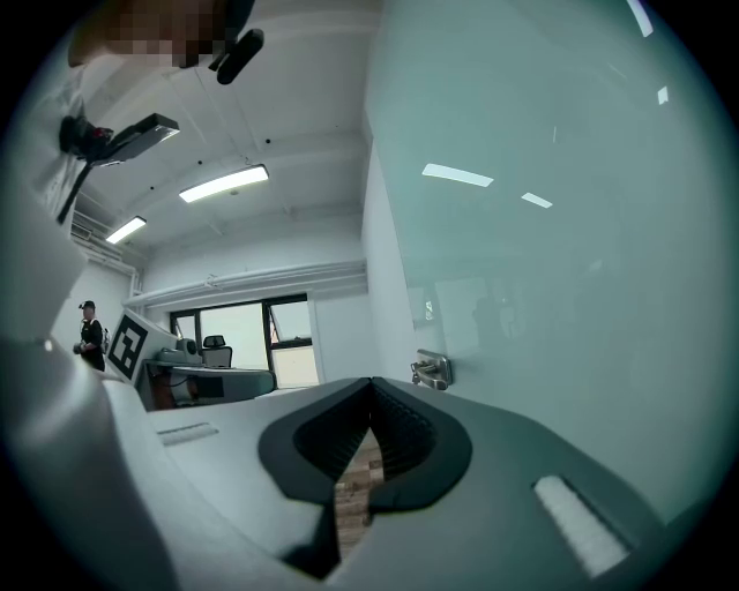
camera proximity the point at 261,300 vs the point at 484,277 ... point at 484,277
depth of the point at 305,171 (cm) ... 194
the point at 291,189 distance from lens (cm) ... 219
